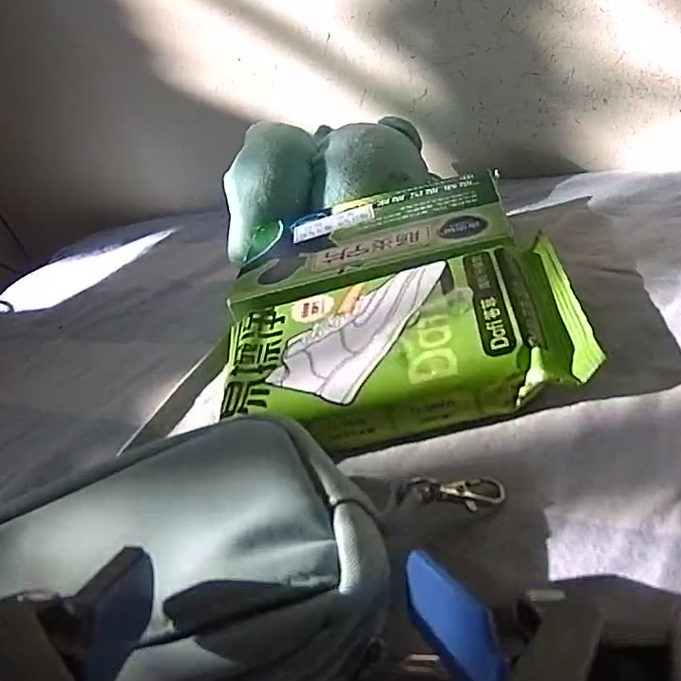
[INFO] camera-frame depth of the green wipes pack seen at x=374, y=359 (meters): 0.23
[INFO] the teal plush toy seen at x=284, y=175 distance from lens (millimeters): 356
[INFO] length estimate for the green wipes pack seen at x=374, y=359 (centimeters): 13
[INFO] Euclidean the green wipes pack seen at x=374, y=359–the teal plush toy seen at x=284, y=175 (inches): 7
